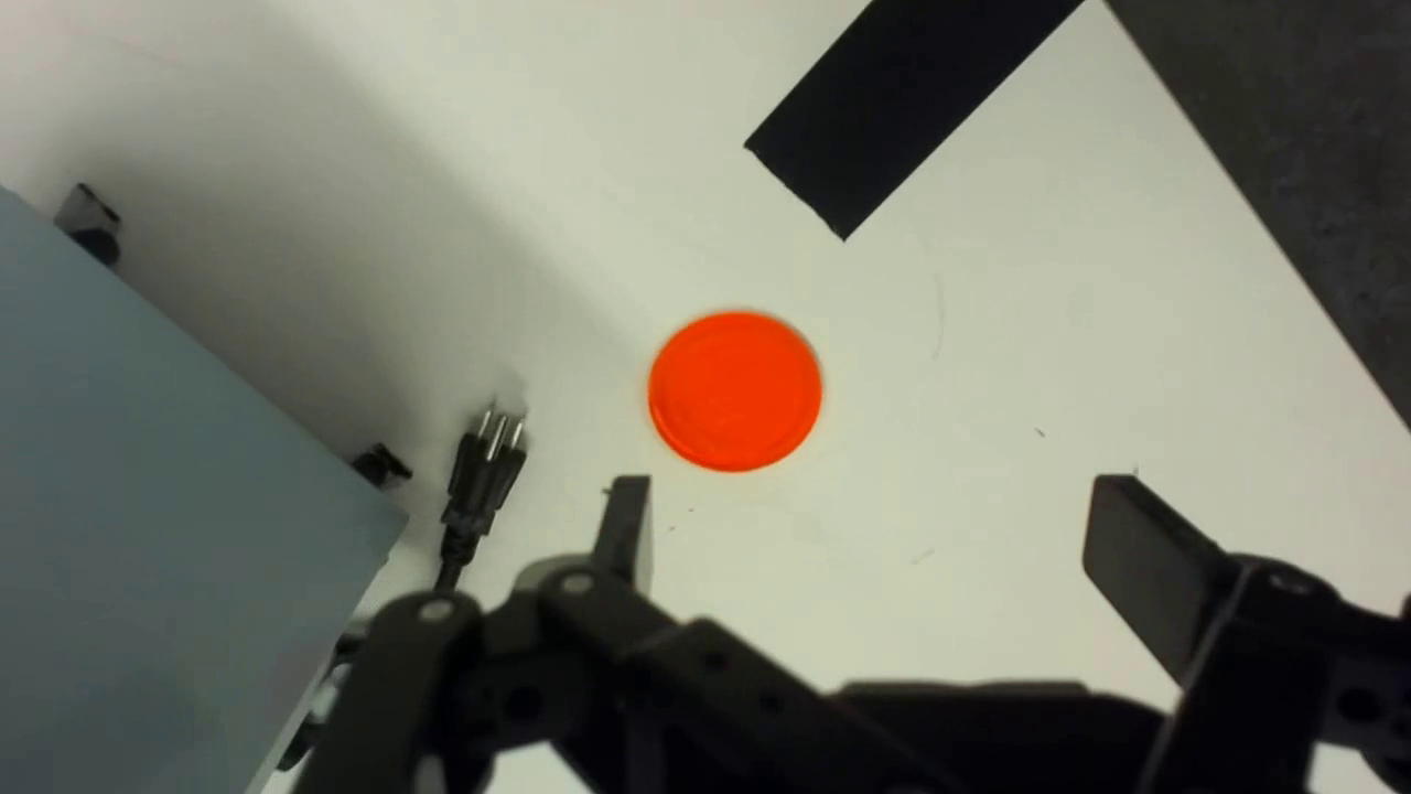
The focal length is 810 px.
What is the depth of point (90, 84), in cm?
26.4
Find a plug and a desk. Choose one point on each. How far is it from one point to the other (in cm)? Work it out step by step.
Plug: at (477, 492), depth ≈ 31.1 cm
Desk: at (970, 374), depth ≈ 31.2 cm
Gap across the image ≈ 19.5 cm
Depth gap = 31.2 - 31.1 = 0.1 cm
Distance = sqrt(gap across the image^2 + depth gap^2) = sqrt(19.5^2 + 0.1^2) = 19.5 cm
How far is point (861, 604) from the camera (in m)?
0.357
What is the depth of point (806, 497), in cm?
33.4
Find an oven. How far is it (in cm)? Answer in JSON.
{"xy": [165, 496], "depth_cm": 20.8}
